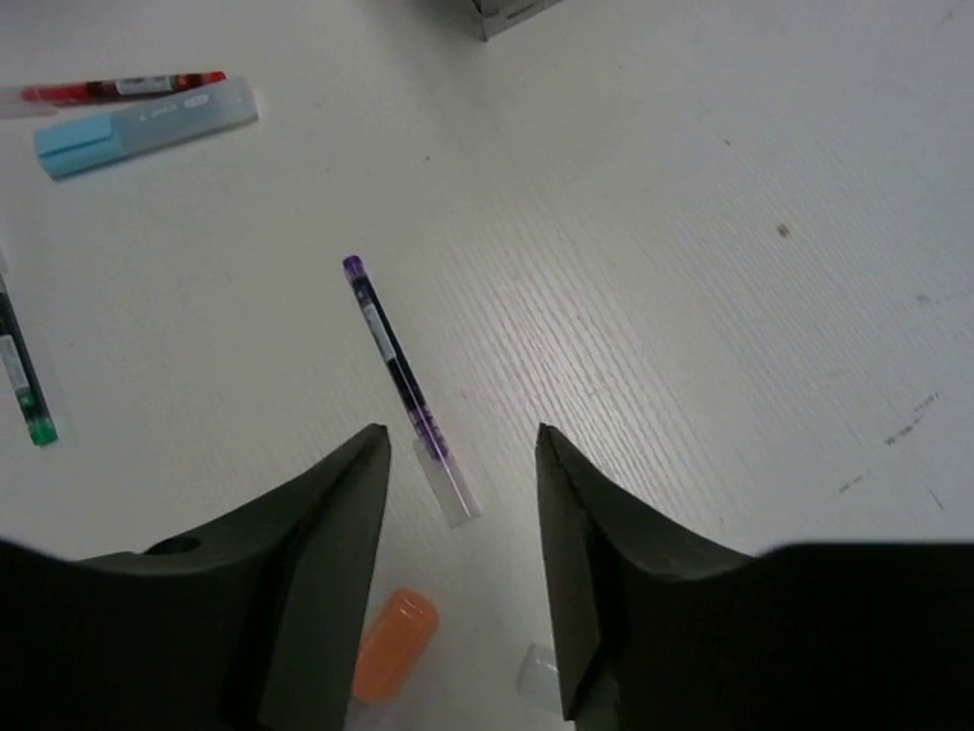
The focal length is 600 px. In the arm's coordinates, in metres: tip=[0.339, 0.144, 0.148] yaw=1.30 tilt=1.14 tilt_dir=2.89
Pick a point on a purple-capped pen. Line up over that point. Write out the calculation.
Purple-capped pen: pixel (458, 503)
Spot straight below the gripper: (481, 482)
Error right in the picture ≈ -0.011 m
Error up in the picture ≈ -0.010 m
Picture right, in the arm's axes = (cos(yaw), sin(yaw)) = (cos(1.30), sin(1.30)) = (0.267, 0.964)
Picture up, in the arm's axes = (-sin(yaw), cos(yaw)) = (-0.964, 0.267)
Move = error right × picture right + error up × picture up = -0.011 × (0.267, 0.964) + (-0.010) × (-0.964, 0.267) = (0.007, -0.013) m
Target = tip + move = (0.339, 0.144) + (0.007, -0.013) = (0.346, 0.131) m
Distance to move = √(0.007² + (-0.013)²) = 0.015 m
Lined up before the move (within 0.02 m)? 0.015 < 0.02, so yes
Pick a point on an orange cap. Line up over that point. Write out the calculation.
Orange cap: pixel (390, 648)
Spot straight below the gripper: (481, 482)
Error right in the picture ≈ -0.037 m
Error up in the picture ≈ -0.071 m
Picture right, in the arm's axes = (cos(yaw), sin(yaw)) = (cos(1.30), sin(1.30)) = (0.267, 0.964)
Picture up, in the arm's axes = (-sin(yaw), cos(yaw)) = (-0.964, 0.267)
Move = error right × picture right + error up × picture up = -0.037 × (0.267, 0.964) + (-0.071) × (-0.964, 0.267) = (0.059, -0.055) m
Target = tip + move = (0.339, 0.144) + (0.059, -0.055) = (0.398, 0.089) m
Distance to move = √(0.059² + (-0.055)²) = 0.081 m
Lined up before the move (within 0.02 m)? 0.081 ≥ 0.02, so no
